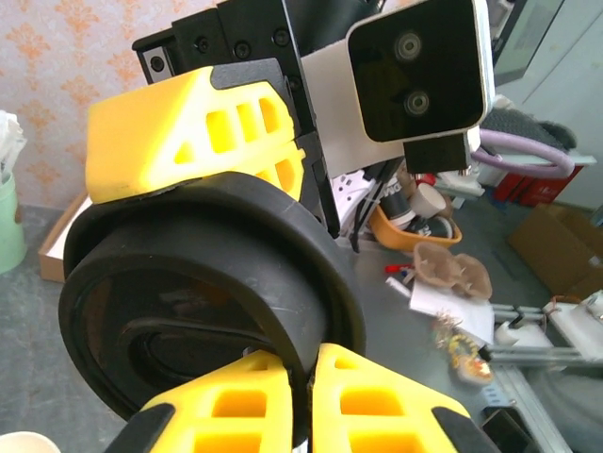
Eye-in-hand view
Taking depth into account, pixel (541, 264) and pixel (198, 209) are 122 inches apart.
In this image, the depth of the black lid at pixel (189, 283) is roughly 3 inches.
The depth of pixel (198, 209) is 3 inches.
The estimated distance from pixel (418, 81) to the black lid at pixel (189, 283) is 4 inches.
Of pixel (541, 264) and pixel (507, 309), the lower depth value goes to pixel (507, 309).
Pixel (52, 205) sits 31 inches from the camera.
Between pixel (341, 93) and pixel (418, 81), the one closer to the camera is pixel (418, 81).
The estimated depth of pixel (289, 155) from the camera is 5 inches.
